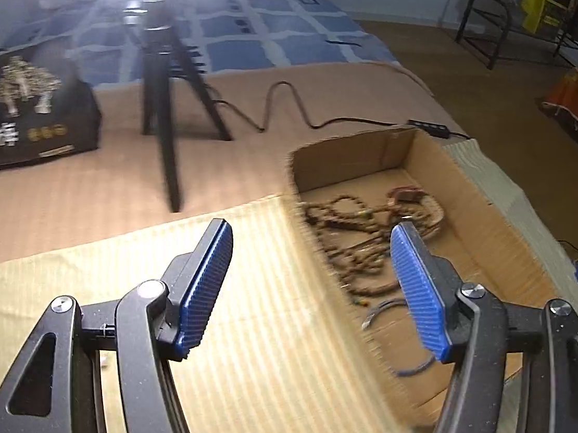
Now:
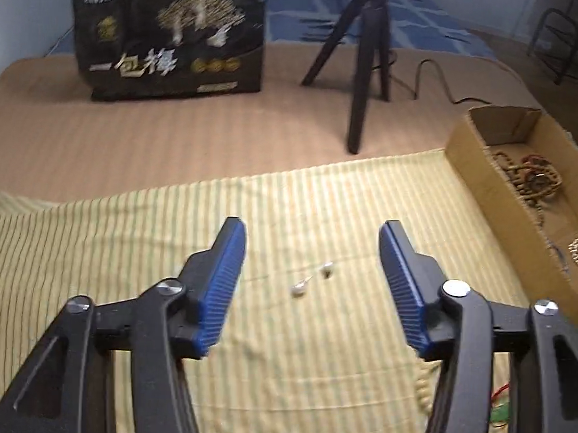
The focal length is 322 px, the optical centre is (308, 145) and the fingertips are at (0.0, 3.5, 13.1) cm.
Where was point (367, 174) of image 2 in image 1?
[179, 237]
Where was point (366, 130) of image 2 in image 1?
[189, 182]
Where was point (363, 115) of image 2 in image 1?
[175, 170]
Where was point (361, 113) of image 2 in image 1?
[173, 168]
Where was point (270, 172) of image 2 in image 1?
[87, 241]
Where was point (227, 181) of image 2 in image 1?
[52, 254]
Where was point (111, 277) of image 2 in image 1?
out of view
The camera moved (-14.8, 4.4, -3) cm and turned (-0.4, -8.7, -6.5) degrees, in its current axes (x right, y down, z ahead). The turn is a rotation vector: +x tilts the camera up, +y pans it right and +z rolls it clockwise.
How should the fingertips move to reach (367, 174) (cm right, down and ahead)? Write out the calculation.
Match in image 1: (179, 237)
Lens distortion: too large to triangulate
Estimated depth: about 32.5 cm
Right of the camera = (x - centre x) * depth / focal length = (367 - 308) * 32.5 / 322 = 6.0 cm
Down from the camera = (y - centre y) * depth / focal length = (174 - 145) * 32.5 / 322 = 2.9 cm
Offset = (right, down, depth) - fingertips = (6.0, 2.9, 32.5) - (0.0, 3.5, 13.1) = (6.0, -0.6, 19.4) cm
Between the fingers? no
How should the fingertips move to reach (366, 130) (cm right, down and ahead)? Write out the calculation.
Match in image 1: (189, 182)
Lens distortion: small
With the camera's turn undone = (189, 182) rotated by (0.4, 8.7, 6.5) degrees = (239, 168)
Shift in x = 239 - 366 = -127 px
Pixels from centre = 239 - 308 = -69 px
Depth = (focal length * move right - pixels from centre * move ahead) / shift = (322 * (-14.8) - (-69) * (-3)) / (-127) = (-4765.6 - 207) / (-127) = -4972.6 / (-127) = 39.2 cm
Right of the camera = (x - centre x) * depth / focal length = (366 - 308) * 39.2 / 322 = 7.1 cm
Down from the camera = (y - centre y) * depth / focal length = (130 - 145) * 39.2 / 322 = -1.8 cm
Offset = (right, down, depth) - fingertips = (7.1, -1.8, 39.2) - (0.0, 3.5, 13.1) = (7.1, -5.3, 26.1) cm
Between the fingers? no
